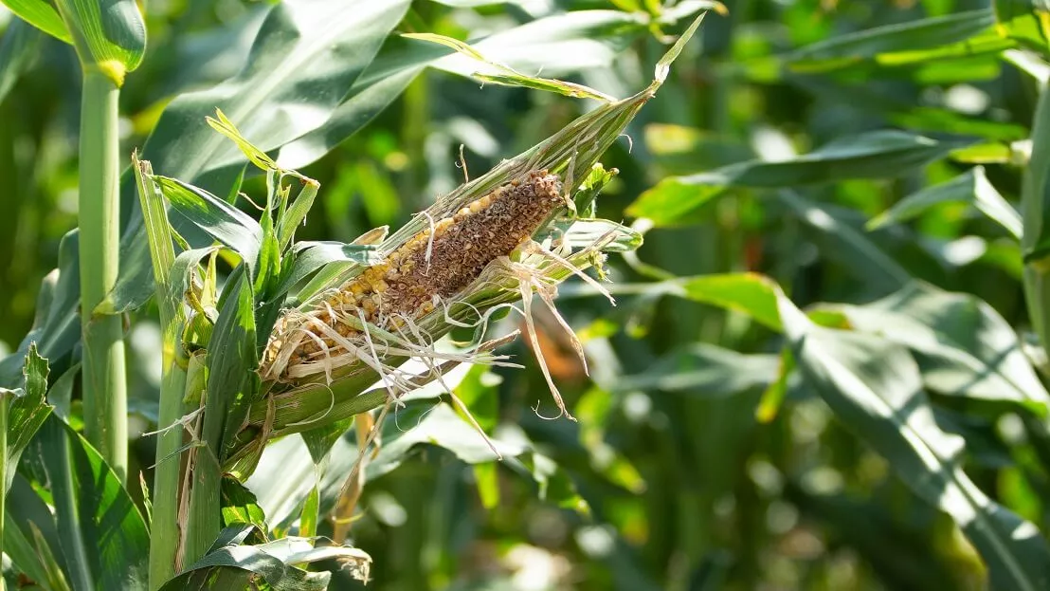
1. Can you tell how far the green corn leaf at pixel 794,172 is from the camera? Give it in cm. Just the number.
116
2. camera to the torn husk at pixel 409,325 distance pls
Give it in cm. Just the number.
76
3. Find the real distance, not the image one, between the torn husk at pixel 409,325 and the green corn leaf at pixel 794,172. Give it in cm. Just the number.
49
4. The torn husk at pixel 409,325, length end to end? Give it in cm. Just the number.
28
